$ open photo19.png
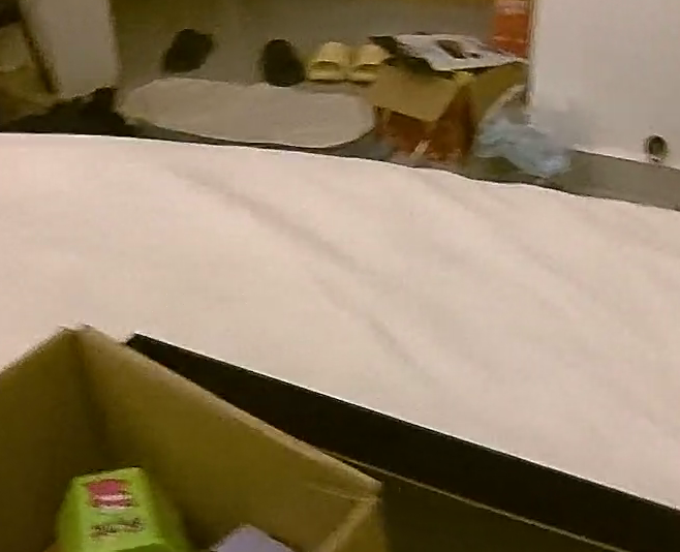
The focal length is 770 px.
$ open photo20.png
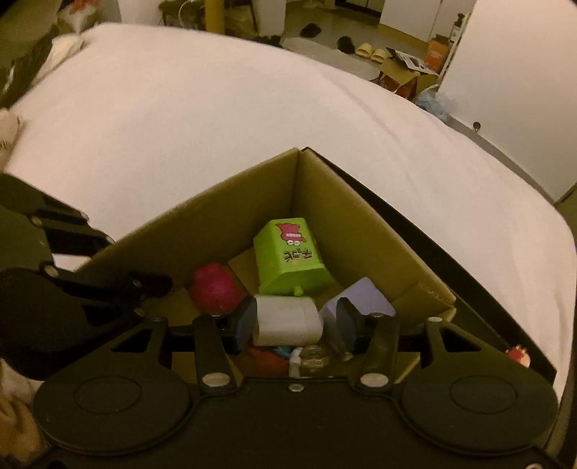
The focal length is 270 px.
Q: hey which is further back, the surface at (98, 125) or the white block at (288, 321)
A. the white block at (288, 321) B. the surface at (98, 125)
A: B
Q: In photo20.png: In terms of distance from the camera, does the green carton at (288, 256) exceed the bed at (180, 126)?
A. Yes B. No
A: B
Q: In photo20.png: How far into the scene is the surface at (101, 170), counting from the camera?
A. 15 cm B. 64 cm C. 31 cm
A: C
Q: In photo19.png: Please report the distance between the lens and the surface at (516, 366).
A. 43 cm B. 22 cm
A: A
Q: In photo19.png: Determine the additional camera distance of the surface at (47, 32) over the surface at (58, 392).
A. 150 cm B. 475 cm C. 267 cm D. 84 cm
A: A
